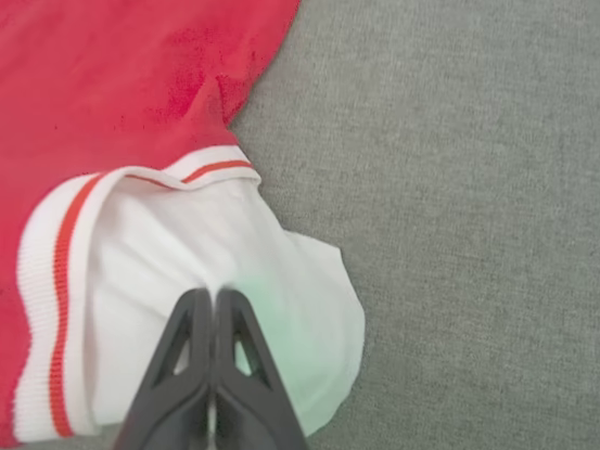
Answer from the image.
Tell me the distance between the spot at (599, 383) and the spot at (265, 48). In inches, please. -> 7.9
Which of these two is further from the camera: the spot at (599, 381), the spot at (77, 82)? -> spot at (77, 82)
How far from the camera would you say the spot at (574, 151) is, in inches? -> 10.0
